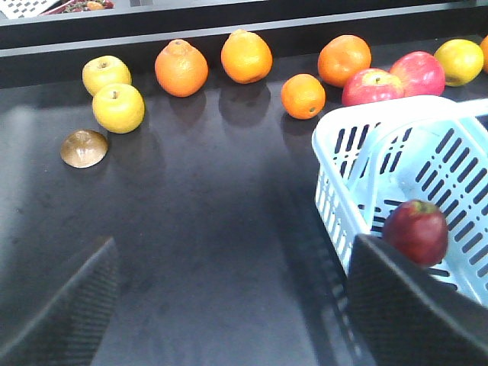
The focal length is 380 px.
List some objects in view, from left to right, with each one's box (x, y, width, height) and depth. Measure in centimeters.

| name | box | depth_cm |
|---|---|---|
| brown mushroom | [60, 130, 48, 38] | 59.0 |
| yellow apple | [82, 56, 50, 40] | 64.2 |
| yellow apple | [92, 83, 53, 50] | 59.5 |
| orange fruit | [155, 39, 54, 58] | 64.8 |
| orange fruit | [221, 29, 52, 55] | 65.8 |
| orange fruit | [281, 74, 45, 46] | 61.5 |
| white plastic basket | [312, 96, 176, 210] | 33.5 |
| orange fruit | [317, 34, 54, 54] | 65.3 |
| red apple | [342, 68, 62, 38] | 59.5 |
| red apple | [382, 199, 66, 68] | 40.0 |
| red apple | [390, 51, 55, 46] | 61.0 |
| yellow apple | [434, 39, 49, 48] | 65.4 |
| orange fruit | [480, 35, 8, 38] | 70.1 |

